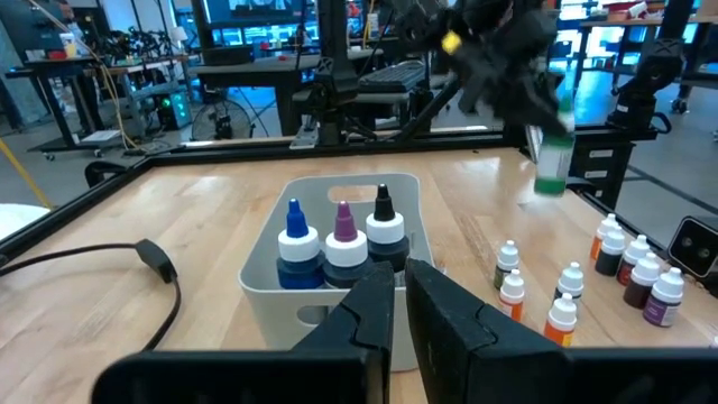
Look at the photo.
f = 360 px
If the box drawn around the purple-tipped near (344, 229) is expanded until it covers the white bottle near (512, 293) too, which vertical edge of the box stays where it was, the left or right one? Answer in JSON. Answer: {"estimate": "left"}
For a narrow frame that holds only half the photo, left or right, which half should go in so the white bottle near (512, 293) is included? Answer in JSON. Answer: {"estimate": "right"}
